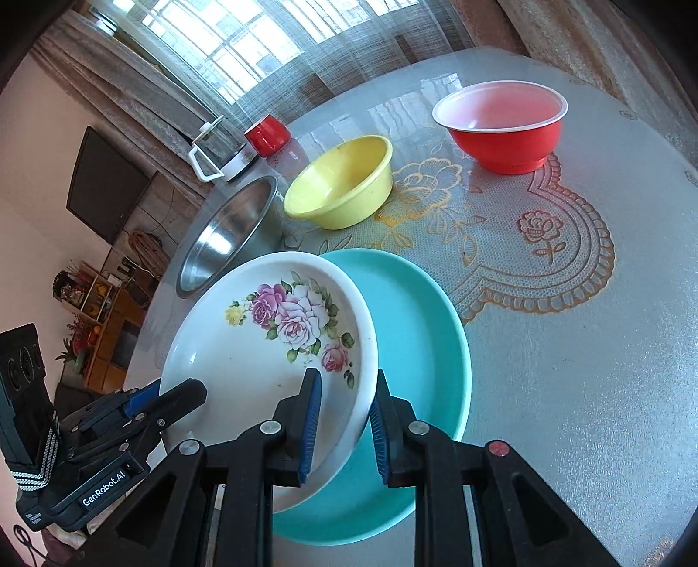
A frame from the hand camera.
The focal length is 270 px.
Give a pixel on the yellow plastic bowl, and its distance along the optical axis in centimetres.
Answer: (340, 183), 27 centimetres
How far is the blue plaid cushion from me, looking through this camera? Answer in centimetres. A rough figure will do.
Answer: I don't see a blue plaid cushion.
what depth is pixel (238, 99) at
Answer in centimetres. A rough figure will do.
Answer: It's roughly 79 centimetres from the lens.
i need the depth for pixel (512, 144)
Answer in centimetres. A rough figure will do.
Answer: The camera is 13 centimetres from pixel (512, 144).
